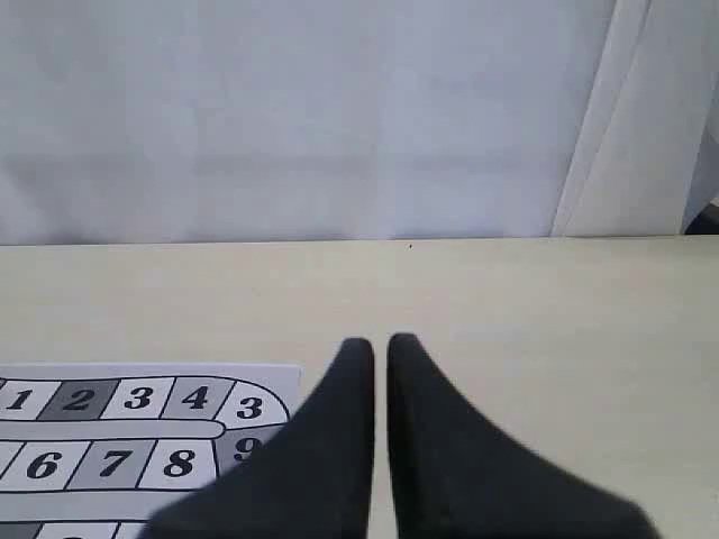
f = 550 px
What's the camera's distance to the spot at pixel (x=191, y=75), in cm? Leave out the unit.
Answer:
63.8
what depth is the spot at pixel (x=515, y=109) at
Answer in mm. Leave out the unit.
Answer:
693
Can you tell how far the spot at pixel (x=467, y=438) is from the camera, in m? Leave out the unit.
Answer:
0.074
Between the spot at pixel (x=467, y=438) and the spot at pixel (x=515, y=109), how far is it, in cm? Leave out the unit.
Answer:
67.4
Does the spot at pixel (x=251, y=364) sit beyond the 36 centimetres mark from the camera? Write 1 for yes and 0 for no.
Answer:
1
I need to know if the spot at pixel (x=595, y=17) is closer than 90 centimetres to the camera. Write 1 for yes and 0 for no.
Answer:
1
